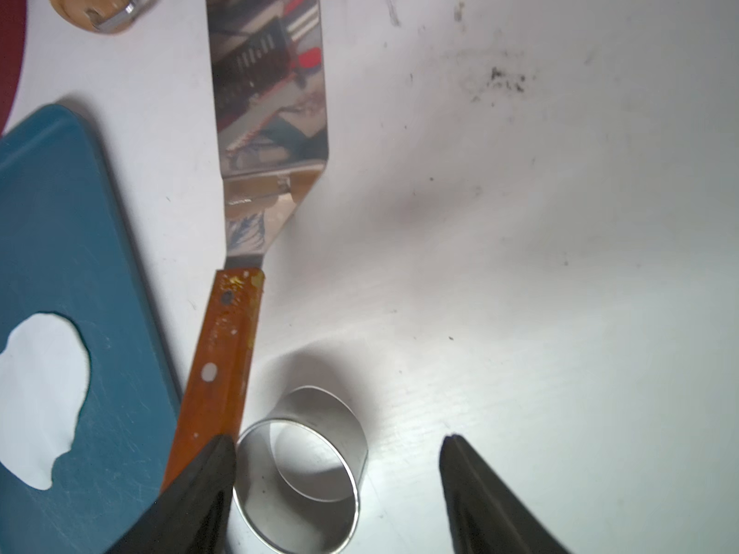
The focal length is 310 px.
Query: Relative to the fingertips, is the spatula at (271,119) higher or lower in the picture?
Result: Higher.
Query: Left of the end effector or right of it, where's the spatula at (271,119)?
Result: Left.
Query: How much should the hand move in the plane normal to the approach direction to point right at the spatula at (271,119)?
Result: 1.6 in to the left, 3.2 in up.
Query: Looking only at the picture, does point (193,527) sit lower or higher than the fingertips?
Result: Lower.
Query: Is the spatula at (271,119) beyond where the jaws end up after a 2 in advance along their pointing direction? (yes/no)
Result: Yes.
